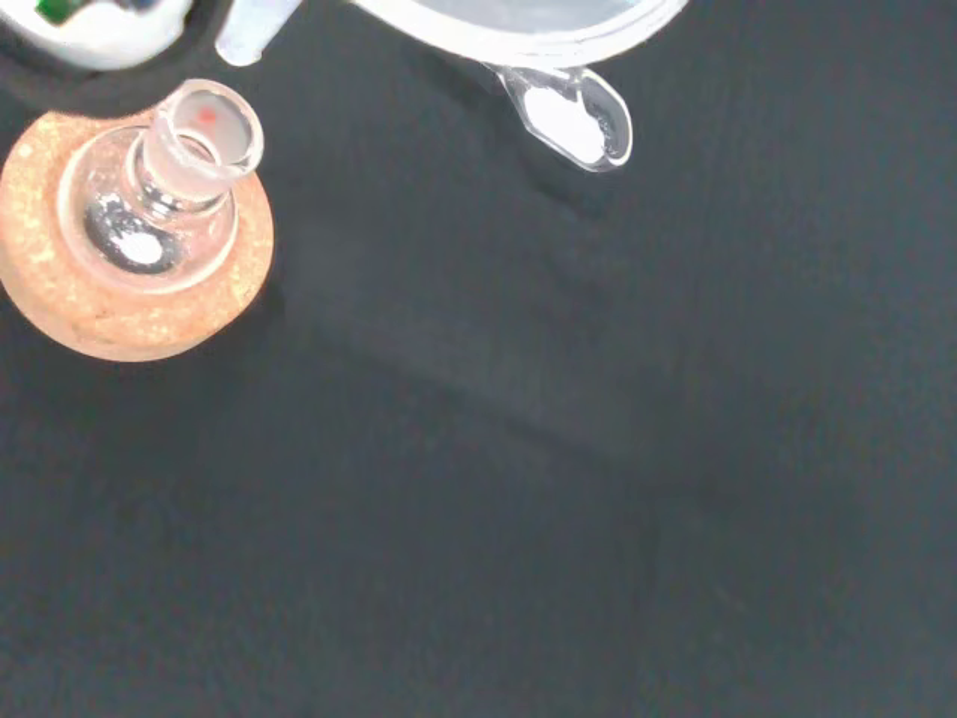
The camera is 30.2 centimeters above the table.
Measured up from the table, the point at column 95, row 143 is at 4.0 centimeters.
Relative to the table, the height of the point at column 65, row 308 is 2.8 centimeters.
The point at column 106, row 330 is 2.8 centimeters above the table.
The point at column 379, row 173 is 0.0 centimeters above the table.
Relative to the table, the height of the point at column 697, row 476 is 0.0 centimeters.
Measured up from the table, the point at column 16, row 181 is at 2.9 centimeters.
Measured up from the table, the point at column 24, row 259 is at 2.8 centimeters.
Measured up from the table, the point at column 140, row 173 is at 6.4 centimeters.
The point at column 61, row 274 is 3.0 centimeters above the table.
